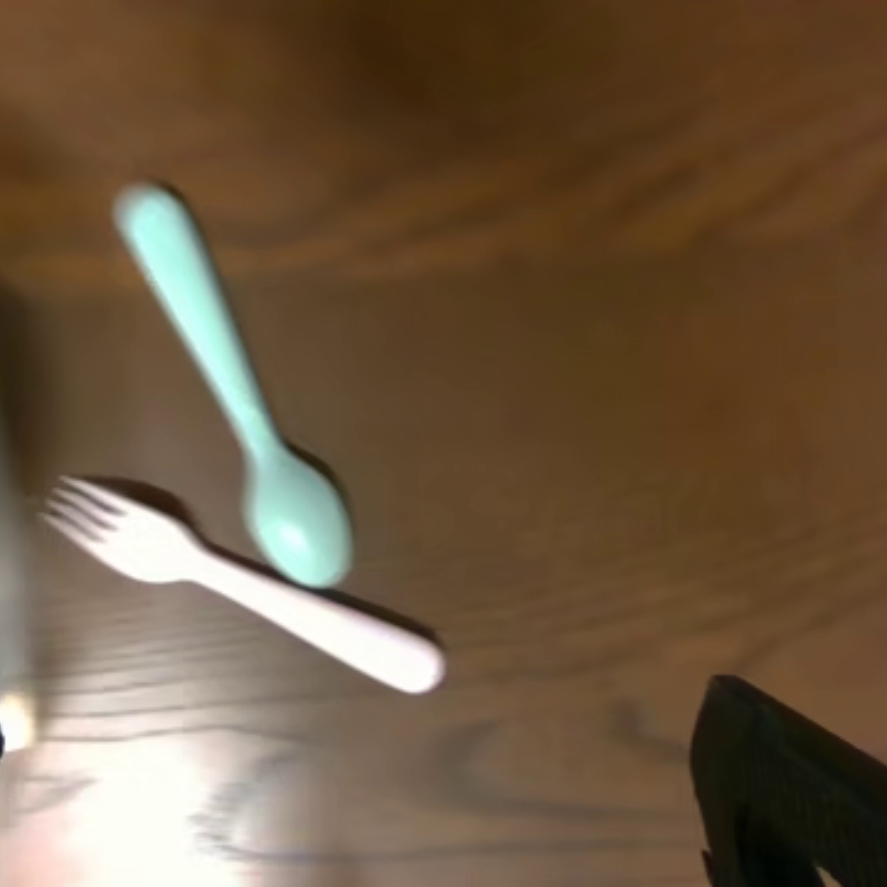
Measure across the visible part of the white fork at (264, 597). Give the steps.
Physical size ~ 16.4 cm
Edges: (51, 502), (442, 677)
Apparent size = sqrt((442 - 51)**2 + (677 - 502)**2) = 428 px
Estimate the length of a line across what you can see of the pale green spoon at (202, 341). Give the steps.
Physical size ~ 16.5 cm
Edges: (123, 191), (332, 585)
Apparent size = sqrt((332 - 123)**2 + (585 - 191)**2) = 446 px
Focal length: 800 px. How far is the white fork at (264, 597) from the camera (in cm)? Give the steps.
Distance from the camera = focal length * physical size / apparent size = 800 * 16.4 / 428 = 30.7 cm
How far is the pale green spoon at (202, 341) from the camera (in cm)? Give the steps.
Distance from the camera = focal length * physical size / apparent size = 800 * 16.5 / 446 = 29.6 cm
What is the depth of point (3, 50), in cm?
28.1
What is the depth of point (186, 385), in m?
0.298
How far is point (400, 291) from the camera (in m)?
0.302
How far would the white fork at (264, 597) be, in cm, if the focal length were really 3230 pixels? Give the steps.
Distance from the camera = focal length * physical size / apparent size = 3230 * 16.4 / 428 = 123.8 cm
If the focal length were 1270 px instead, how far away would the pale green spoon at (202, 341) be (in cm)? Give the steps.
Distance from the camera = focal length * physical size / apparent size = 1270 * 16.5 / 446 = 47.0 cm
